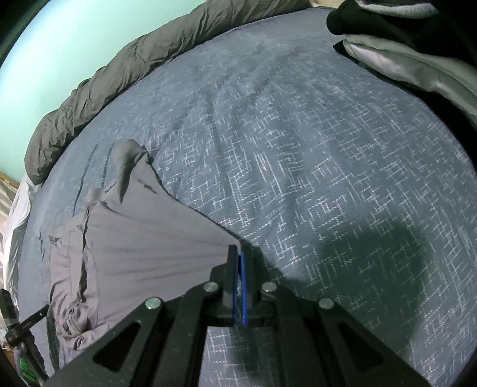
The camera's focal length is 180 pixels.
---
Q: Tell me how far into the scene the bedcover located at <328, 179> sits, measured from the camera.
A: The bedcover located at <328, 179> has a depth from the camera of 0.143 metres.
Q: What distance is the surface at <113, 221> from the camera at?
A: In camera coordinates, the surface at <113, 221> has a depth of 0.209 metres.
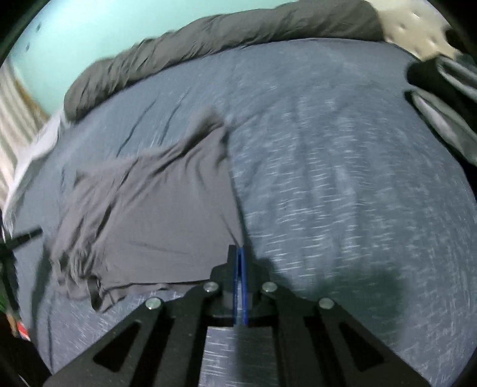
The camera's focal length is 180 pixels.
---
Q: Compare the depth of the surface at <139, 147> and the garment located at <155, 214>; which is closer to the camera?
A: The surface at <139, 147> and the garment located at <155, 214> differ in depth, and the closer of them is the garment located at <155, 214>.
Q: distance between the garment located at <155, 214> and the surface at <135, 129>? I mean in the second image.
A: The surface at <135, 129> lies at a distance from the garment located at <155, 214> of about 0.274 metres.
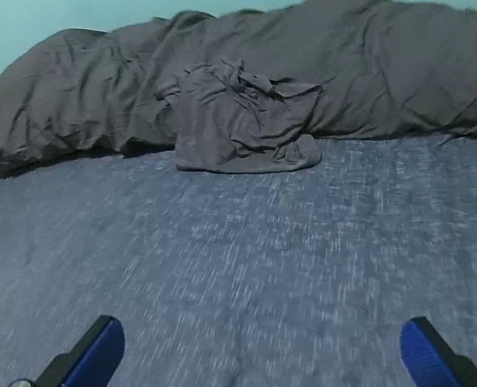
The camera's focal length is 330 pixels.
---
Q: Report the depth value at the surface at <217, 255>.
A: The camera depth at the surface at <217, 255> is 0.392 metres.
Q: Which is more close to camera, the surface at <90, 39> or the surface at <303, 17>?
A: Between the surface at <303, 17> and the surface at <90, 39>, the nearer to the camera turns out to be the surface at <303, 17>.
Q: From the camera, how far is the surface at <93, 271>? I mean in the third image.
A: Measured from the camera, the surface at <93, 271> is 0.415 metres away.
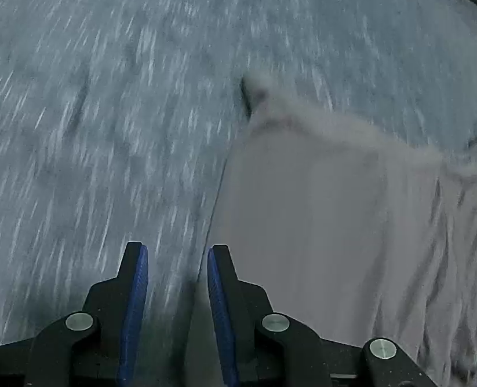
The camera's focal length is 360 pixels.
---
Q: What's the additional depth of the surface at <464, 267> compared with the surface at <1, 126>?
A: From the camera, the surface at <464, 267> is more distant than the surface at <1, 126> by 0.109 metres.
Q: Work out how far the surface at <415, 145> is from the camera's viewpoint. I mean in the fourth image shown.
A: The camera is separated from the surface at <415, 145> by 0.296 metres.
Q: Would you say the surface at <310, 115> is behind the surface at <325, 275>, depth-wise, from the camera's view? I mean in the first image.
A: yes
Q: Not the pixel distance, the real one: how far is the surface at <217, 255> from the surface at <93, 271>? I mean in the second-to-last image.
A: The real-world distance between the surface at <217, 255> and the surface at <93, 271> is approximately 0.178 metres.
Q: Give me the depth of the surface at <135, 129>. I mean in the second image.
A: The distance from the camera to the surface at <135, 129> comes out to 0.354 metres.
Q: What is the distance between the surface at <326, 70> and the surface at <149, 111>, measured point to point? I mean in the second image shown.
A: The segment joining the surface at <326, 70> and the surface at <149, 111> has a length of 0.448 metres.
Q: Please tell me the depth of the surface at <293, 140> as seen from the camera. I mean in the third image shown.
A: The distance from the camera to the surface at <293, 140> comes out to 0.535 metres.
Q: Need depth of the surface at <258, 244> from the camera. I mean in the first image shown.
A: The range from the camera to the surface at <258, 244> is 0.141 metres.
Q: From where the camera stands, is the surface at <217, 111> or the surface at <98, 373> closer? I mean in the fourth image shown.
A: Between the surface at <98, 373> and the surface at <217, 111>, the nearer to the camera turns out to be the surface at <98, 373>.
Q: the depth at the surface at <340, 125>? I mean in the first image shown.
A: Seen from the camera, the surface at <340, 125> lies at a depth of 0.161 metres.
